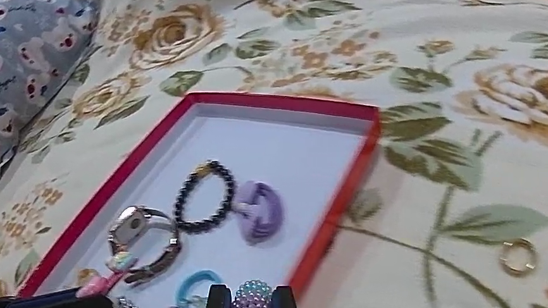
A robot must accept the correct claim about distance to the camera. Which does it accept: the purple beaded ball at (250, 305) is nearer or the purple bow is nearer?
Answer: the purple beaded ball is nearer
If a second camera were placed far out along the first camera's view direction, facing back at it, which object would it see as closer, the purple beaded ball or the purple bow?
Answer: the purple bow
